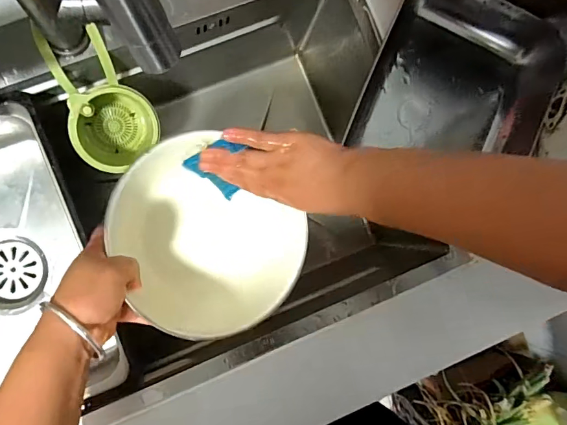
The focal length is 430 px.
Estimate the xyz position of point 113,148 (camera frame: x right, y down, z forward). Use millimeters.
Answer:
(-230, -87, 562)

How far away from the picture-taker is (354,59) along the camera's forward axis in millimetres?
557

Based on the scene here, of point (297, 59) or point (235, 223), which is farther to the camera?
point (297, 59)

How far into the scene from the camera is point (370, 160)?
359 millimetres

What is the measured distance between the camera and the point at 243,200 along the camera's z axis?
19.77 inches

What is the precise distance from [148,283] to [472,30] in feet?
1.570

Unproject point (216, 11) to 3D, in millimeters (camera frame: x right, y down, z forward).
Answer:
(-79, -232, 490)

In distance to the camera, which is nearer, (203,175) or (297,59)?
(203,175)

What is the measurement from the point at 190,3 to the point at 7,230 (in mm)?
360

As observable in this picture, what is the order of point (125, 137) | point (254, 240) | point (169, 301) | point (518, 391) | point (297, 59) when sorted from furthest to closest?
point (518, 391), point (297, 59), point (125, 137), point (254, 240), point (169, 301)

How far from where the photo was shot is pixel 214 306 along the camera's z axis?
464mm

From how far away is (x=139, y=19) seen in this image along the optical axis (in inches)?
6.94

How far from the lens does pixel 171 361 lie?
485 mm

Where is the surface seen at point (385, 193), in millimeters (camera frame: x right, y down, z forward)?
(83, -16, 358)

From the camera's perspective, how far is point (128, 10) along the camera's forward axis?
170mm

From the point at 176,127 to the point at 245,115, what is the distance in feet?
0.373

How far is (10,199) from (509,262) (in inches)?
21.64

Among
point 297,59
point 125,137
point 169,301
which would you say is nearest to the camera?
point 169,301

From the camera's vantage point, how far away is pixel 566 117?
46.1cm

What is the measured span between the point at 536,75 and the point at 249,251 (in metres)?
0.390

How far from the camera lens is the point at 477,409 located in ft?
3.157

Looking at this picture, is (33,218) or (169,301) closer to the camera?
(169,301)
